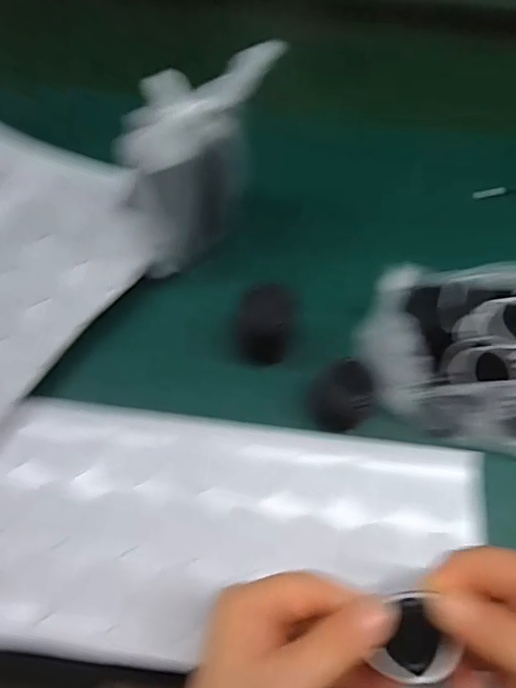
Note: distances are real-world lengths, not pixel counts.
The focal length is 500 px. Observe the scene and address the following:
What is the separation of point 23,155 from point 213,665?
1.323 feet

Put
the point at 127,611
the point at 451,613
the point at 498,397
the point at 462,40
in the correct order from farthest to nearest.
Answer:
the point at 462,40 > the point at 498,397 > the point at 127,611 > the point at 451,613

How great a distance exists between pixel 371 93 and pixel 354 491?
623mm

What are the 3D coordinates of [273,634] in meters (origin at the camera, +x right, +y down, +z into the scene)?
(0.007, 0.130, 0.225)

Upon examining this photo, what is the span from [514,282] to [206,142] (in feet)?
0.763

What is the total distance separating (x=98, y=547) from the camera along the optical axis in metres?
0.310

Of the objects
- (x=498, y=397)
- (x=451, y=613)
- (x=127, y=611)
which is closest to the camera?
(x=451, y=613)

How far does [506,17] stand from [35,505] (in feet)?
2.552

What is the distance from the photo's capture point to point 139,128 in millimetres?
302

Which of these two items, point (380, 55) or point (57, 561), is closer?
point (57, 561)

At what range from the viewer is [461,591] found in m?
0.233

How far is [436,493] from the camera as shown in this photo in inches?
12.64

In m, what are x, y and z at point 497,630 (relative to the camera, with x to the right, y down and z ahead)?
(0.102, 0.122, 0.214)

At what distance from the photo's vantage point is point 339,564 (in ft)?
0.987

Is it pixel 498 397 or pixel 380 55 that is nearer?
pixel 498 397

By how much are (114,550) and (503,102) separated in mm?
733

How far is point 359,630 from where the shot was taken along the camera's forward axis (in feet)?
0.733

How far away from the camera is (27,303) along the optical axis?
367 mm

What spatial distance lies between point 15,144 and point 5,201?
0.062m

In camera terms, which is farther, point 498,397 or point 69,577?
point 498,397

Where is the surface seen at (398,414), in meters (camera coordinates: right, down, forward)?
(0.092, 0.046, 0.330)

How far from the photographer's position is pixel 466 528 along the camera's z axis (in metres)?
0.311

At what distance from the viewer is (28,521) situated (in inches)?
12.30
